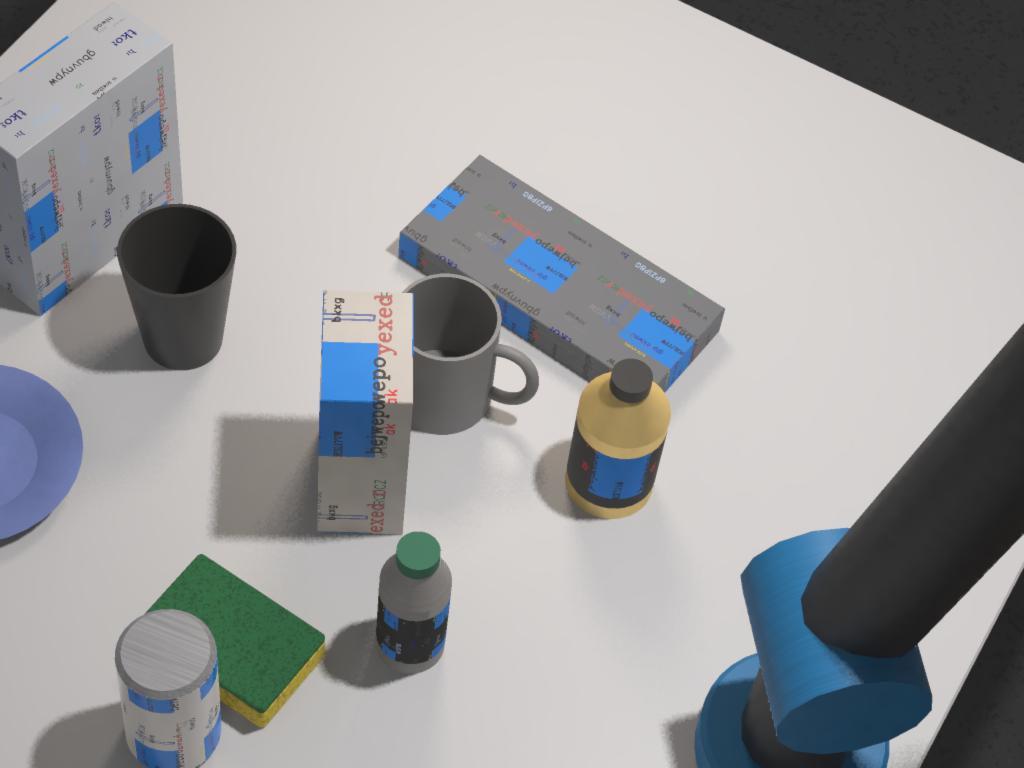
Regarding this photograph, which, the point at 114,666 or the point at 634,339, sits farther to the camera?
the point at 634,339

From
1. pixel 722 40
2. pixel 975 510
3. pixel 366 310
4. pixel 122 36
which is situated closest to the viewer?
pixel 975 510

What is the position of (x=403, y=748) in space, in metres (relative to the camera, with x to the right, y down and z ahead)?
(-0.076, 0.256, 1.558)

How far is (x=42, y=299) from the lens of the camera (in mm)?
1726

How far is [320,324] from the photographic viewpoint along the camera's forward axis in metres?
1.76

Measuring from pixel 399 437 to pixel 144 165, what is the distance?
0.35 m

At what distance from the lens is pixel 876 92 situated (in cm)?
289.9

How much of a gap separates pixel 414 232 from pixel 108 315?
0.25 meters

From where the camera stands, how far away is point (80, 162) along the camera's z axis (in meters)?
1.65

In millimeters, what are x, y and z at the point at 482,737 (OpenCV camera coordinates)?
(-21, 249, 1567)

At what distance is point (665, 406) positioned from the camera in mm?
1612

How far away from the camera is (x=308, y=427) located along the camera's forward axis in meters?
1.70

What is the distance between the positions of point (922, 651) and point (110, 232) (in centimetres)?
70.3

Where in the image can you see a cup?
[178, 266]

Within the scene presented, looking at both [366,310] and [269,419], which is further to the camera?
[269,419]

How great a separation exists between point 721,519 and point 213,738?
42.2 cm

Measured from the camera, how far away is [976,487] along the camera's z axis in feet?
4.08

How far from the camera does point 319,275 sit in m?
1.78

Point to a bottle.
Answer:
(413, 605)
